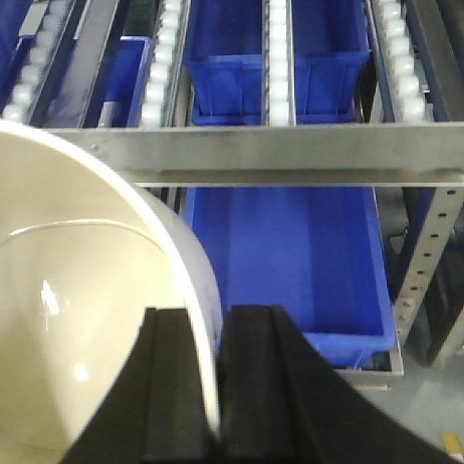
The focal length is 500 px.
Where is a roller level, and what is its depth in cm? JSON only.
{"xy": [278, 42], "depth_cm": 61.8}
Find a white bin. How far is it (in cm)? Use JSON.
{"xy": [21, 312], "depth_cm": 17.6}
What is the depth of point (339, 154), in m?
0.500
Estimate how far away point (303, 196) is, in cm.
109.5
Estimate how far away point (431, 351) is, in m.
1.059
